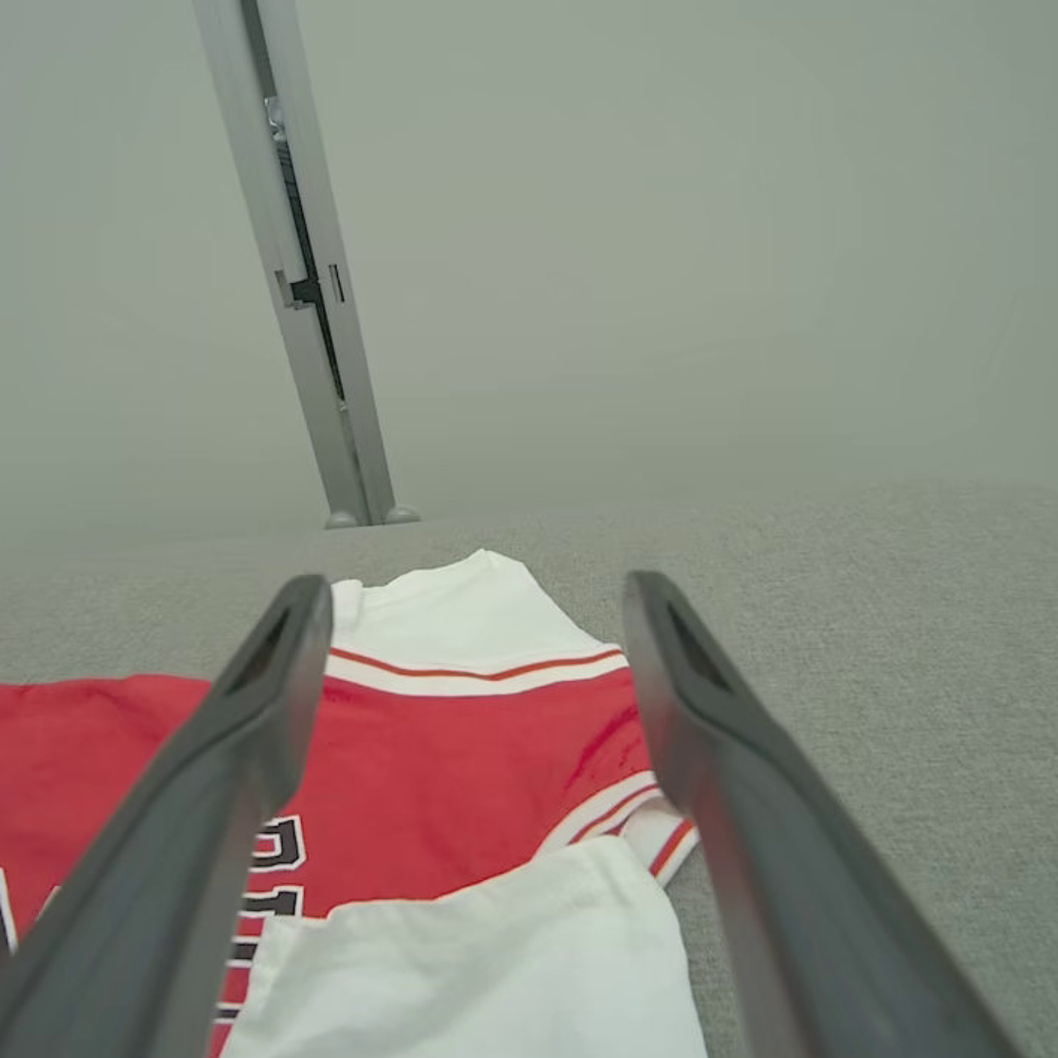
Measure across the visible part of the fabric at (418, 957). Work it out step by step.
Physical size ~ 12.2 cm
Opposite edges: (258, 957), (684, 957)
Apparent size = 684 - 258 = 426 px
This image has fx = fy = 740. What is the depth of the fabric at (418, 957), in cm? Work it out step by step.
Distance = focal length * physical size / apparent size = 740 * 12.2 / 426 = 21.2 cm
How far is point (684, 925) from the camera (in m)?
0.229
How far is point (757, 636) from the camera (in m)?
0.339
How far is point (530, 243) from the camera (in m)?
0.674
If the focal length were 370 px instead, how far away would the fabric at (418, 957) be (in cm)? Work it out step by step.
Distance = focal length * physical size / apparent size = 370 * 12.2 / 426 = 10.6 cm
